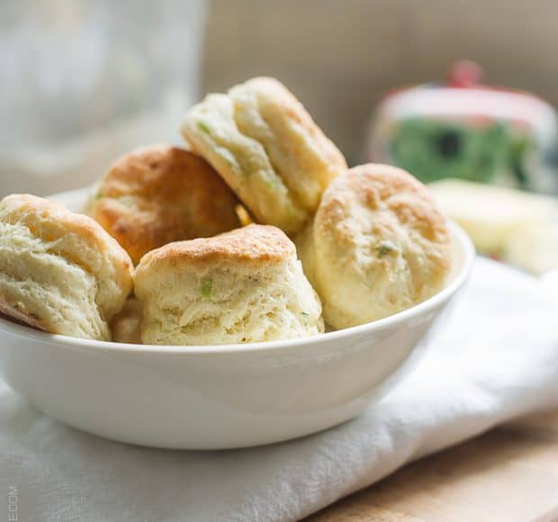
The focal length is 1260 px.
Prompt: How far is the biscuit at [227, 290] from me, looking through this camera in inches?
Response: 16.4

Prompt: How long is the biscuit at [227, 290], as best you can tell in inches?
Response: 2.3

